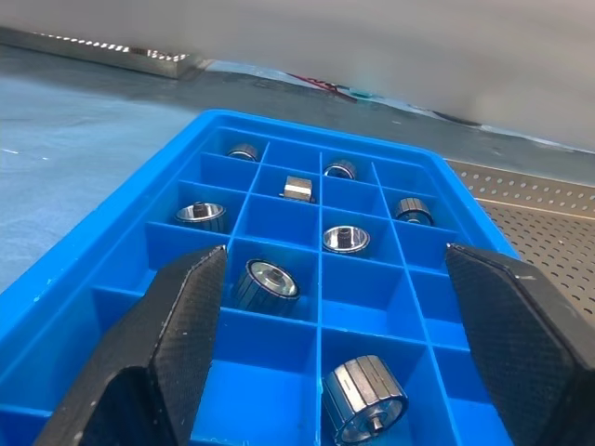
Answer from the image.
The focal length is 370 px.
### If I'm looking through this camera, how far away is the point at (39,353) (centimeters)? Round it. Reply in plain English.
From the lens, the point at (39,353) is about 13 cm away.

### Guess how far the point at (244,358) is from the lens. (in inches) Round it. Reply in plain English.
The distance from the camera to the point at (244,358) is 7 in.

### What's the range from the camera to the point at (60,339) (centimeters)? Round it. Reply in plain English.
The point at (60,339) has a depth from the camera of 14 cm.

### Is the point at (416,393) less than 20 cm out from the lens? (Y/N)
Y

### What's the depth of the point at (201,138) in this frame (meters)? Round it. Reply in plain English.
Along the camera's viewing axis, the point at (201,138) is 0.30 m out.

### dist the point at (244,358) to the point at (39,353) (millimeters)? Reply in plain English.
A straight line from the point at (244,358) to the point at (39,353) would be 84 mm long.

